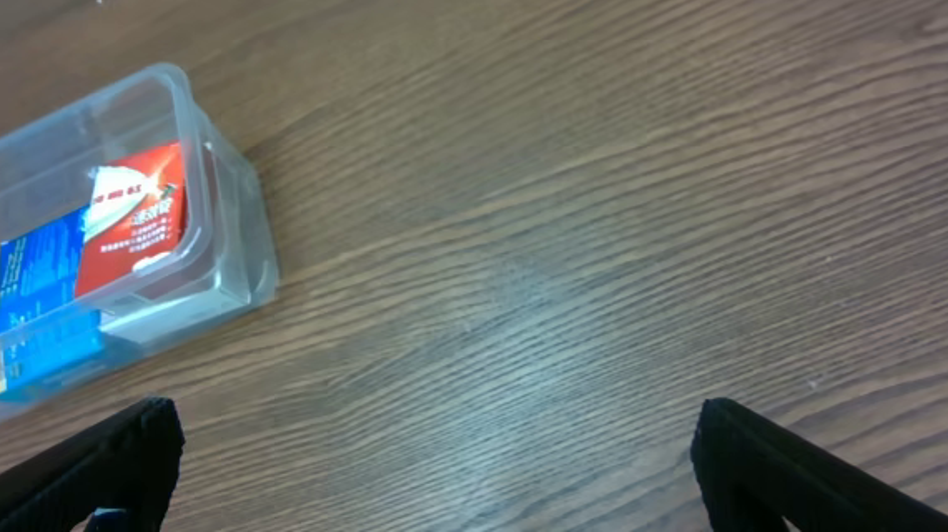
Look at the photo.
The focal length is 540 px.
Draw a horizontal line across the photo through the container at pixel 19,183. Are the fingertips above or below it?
In the photo, the fingertips are below the container at pixel 19,183.
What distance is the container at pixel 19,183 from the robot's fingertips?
That's about 37.2 centimeters.
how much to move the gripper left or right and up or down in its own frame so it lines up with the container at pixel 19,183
Move the gripper 26.8 centimeters left and 4.5 centimeters down.
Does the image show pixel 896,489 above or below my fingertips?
Pixel 896,489 appears below the fingertips in the image.
